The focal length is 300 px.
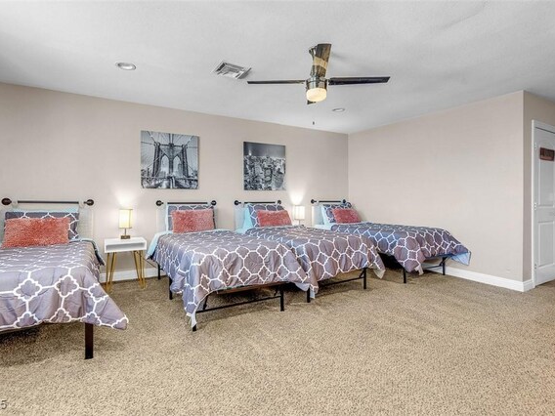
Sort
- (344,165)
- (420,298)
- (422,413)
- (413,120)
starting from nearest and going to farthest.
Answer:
(422,413)
(420,298)
(413,120)
(344,165)

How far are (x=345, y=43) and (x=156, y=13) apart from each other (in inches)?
63.7

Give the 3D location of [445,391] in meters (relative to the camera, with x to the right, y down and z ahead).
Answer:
(1.00, 1.10, 1.87)

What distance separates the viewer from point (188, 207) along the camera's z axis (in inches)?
182

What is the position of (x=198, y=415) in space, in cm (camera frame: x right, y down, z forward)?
(-43, 112, 161)

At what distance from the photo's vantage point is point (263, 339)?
2514 millimetres

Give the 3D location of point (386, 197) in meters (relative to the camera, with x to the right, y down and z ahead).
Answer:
(2.07, -0.20, 5.89)

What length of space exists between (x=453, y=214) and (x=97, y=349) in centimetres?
494

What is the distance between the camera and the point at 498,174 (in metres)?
4.30

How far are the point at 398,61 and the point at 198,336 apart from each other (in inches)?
129

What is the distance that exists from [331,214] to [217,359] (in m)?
4.02

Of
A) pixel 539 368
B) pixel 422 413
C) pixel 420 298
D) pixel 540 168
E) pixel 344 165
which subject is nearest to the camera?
pixel 422 413

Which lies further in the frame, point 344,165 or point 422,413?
point 344,165

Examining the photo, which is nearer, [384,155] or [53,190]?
[53,190]

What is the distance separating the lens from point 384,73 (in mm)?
3479

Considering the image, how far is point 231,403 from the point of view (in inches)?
67.3

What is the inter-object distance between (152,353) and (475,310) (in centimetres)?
319

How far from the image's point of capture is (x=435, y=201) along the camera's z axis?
5.08 m

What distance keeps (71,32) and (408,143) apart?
16.6 ft

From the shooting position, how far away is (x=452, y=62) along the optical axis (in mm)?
3196

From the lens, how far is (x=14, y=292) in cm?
189

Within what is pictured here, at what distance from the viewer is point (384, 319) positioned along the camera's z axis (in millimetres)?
2970

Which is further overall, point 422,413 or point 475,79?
point 475,79
